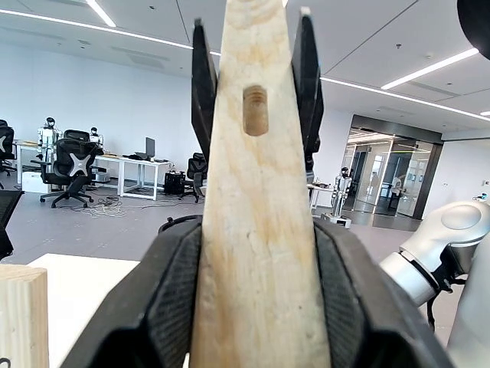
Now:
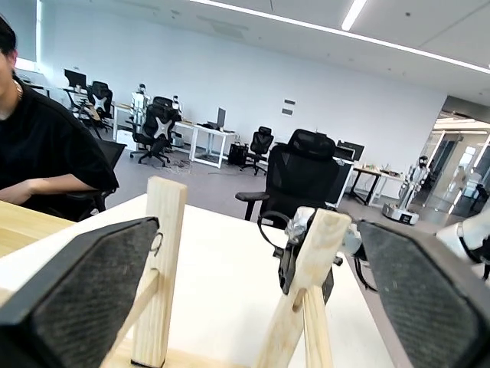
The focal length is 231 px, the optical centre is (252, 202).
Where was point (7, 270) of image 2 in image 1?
out of view
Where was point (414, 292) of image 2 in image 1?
on the gripper
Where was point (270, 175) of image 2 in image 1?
hidden
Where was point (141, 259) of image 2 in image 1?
on the gripper
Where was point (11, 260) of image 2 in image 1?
out of view
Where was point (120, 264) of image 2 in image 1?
on the gripper
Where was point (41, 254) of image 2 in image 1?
out of view
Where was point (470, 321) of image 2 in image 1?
on the gripper
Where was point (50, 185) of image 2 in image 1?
out of view
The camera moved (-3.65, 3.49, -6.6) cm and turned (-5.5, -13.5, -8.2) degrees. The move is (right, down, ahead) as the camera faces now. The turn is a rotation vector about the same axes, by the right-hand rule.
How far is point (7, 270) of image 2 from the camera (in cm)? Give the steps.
In image 1: out of view, so can't triangulate
Estimated depth ≈ 37.5 cm
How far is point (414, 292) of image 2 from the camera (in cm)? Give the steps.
In image 1: it moves with the camera, so can't triangulate
Estimated depth ≈ 6.3 cm
